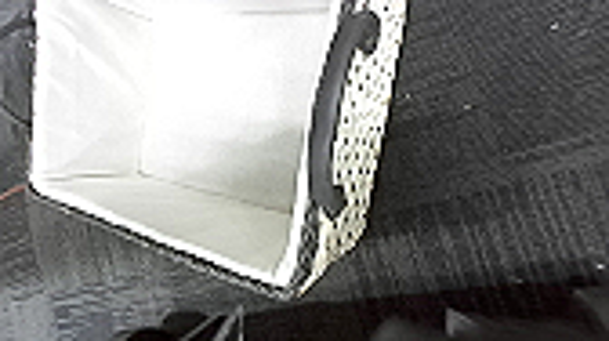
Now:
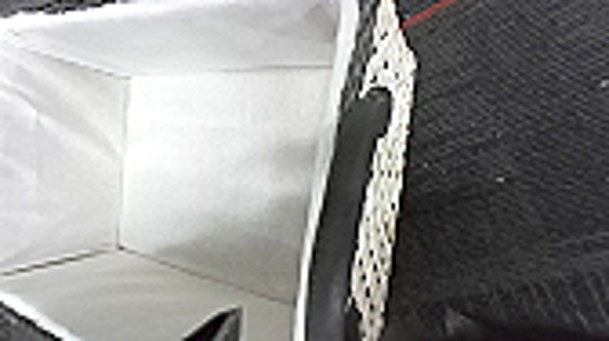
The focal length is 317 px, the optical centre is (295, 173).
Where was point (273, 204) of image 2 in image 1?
[279, 130]
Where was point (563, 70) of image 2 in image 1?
[524, 15]
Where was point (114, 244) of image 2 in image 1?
[135, 169]
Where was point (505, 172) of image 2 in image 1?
[471, 100]
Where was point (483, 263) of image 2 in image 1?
[448, 175]
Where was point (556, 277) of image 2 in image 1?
[503, 184]
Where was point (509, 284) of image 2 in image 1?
[467, 191]
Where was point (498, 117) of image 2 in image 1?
[469, 55]
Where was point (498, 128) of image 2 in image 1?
[469, 64]
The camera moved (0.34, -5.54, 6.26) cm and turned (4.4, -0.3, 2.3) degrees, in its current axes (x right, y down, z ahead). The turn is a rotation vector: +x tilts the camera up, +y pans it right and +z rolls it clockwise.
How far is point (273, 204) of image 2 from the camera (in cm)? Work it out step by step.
Match in image 1: (279, 130)
Lens distortion: small
Corrected for the turn = (279, 130) rotated by (-4.4, 0.3, -2.3) degrees = (280, 155)
Shift in y = 155 - 204 = -49 px
Pixels from centre = 155 - 173 = -18 px
Depth = (focal length * move down - pixels from centre * move ahead) / shift = (317 * (-5.54) - (-18) * 6.26) / (-49) = (-1756.18 - (-112.68)) / (-49) = -1643.5 / (-49) = 33.5 cm
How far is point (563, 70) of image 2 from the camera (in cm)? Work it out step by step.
Match in image 1: (524, 15)
Lens distortion: small
Corrected for the turn = (524, 15) rotated by (-4.4, 0.3, -2.3) degrees = (513, 35)
Shift in x = 513 - 563 = -50 px
Pixels from centre = 513 - 295 = 218 px
Depth = (focal length * move right - pixels from centre * move ahead) / shift = (317 * 0.34 - 218 * 6.26) / (-50) = (107.78 - 1364.68) / (-50) = -1256.9 / (-50) = 25.1 cm
